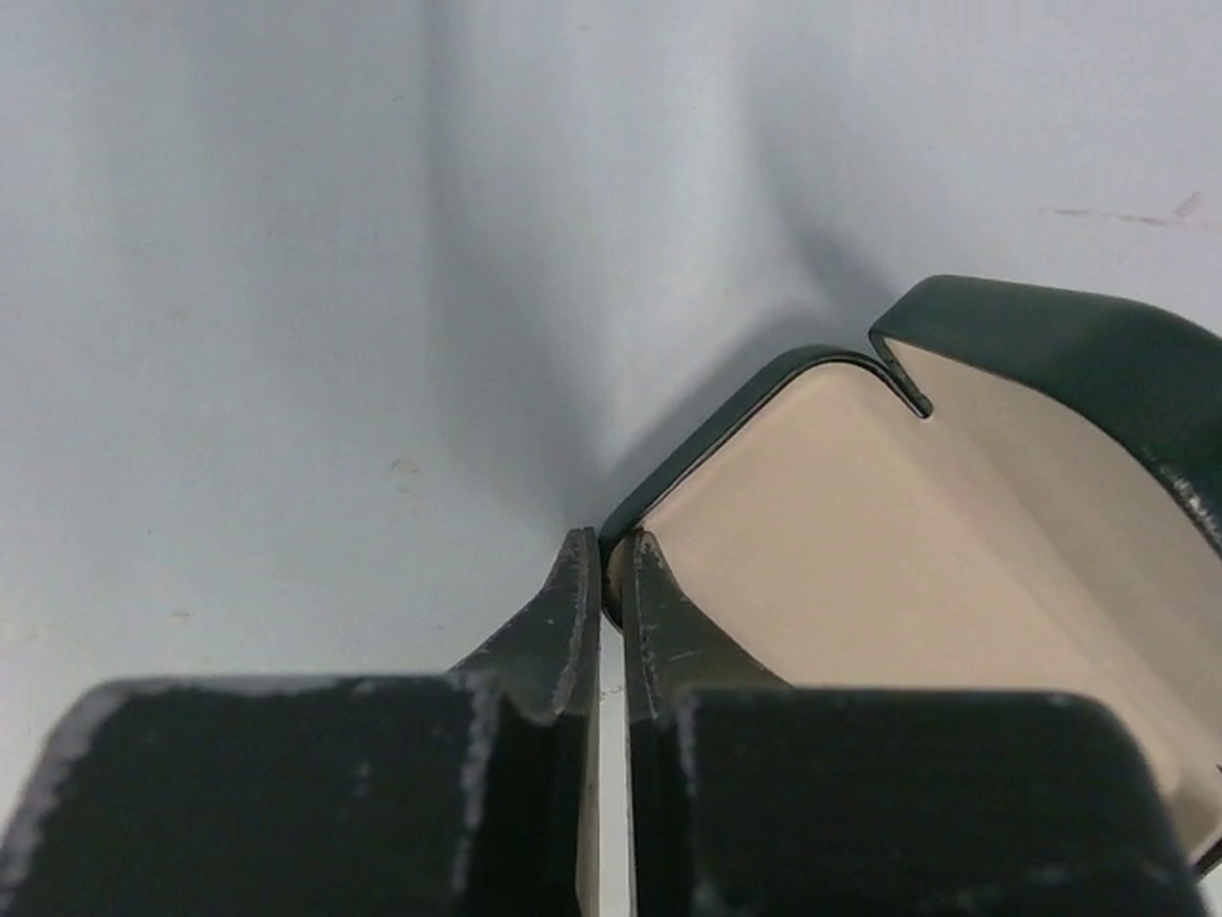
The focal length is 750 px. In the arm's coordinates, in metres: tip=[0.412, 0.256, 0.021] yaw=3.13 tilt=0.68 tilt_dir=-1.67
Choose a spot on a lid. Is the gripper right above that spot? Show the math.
Lid: pixel (978, 507)
Where the gripper would land: (611, 537)
Error right in the image ≈ 0.076 m
Error up in the image ≈ 0.006 m
Image right, in the arm's axes = (cos(yaw), sin(yaw)) = (cos(3.13), sin(3.13)) = (-1.000, 0.012)
Image up, in the arm's axes = (-sin(yaw), cos(yaw)) = (-0.012, -1.000)
Move = error right × image right + error up × image up = 0.076 × (-1.000, 0.012) + 0.006 × (-0.012, -1.000) = (-0.076, -0.005) m
Target = tip + move = (0.412, 0.256) + (-0.076, -0.005) = (0.336, 0.251) m
Distance to move = √((-0.076)² + (-0.005)²) = 0.076 m
Lined up (within 0.02 m)? 0.076 ≥ 0.02, so no
